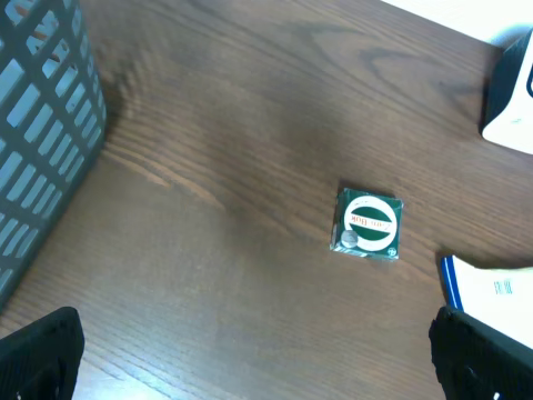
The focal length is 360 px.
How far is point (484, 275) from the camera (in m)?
0.39
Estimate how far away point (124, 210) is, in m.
0.37
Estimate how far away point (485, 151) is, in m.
0.43
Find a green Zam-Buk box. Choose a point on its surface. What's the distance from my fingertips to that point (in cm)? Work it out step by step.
Where the fingertips would meet: at (249, 328), depth: about 9.5 cm
Green Zam-Buk box: at (368, 212), depth: about 36.6 cm
Ahead = object depth - fingertip depth = 36.6 - 9.5 = 27.1 cm
Right of the fingertips: about 11.7 cm
Down from the fingertips: about -2.2 cm
Straight-line distance = sqrt(ahead^2 + right^2 + down^2) = sqrt(27.1^2 + 11.7^2 + (-2.2)^2) = 29.6 cm
